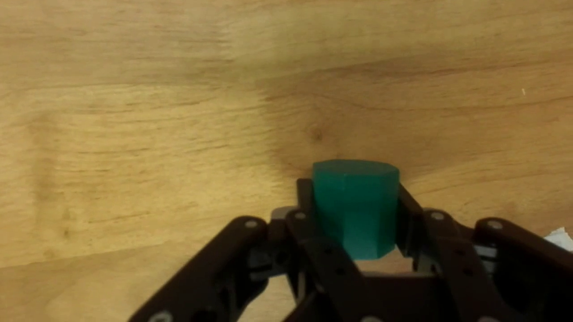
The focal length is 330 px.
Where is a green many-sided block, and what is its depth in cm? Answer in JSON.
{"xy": [358, 214], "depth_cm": 13.4}
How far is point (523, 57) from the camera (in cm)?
16.1
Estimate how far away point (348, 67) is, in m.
0.161
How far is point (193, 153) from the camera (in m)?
0.168
